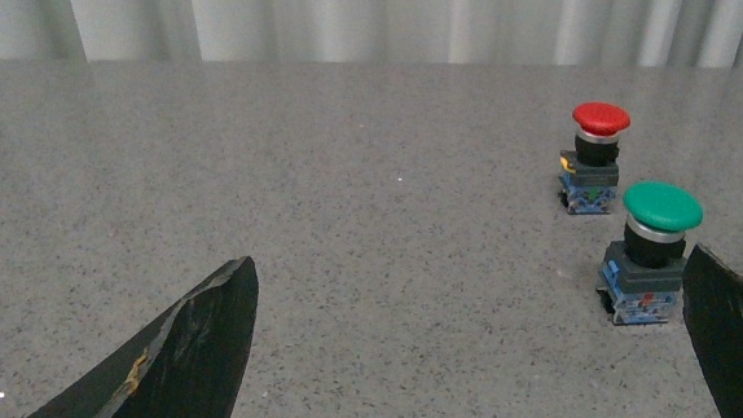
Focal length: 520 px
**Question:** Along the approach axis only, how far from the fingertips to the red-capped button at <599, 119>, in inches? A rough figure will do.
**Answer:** about 9 in

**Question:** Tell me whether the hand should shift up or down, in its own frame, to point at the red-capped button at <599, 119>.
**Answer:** down

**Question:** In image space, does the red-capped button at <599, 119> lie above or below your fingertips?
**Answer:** above

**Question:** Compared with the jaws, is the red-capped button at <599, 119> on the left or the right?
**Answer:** right

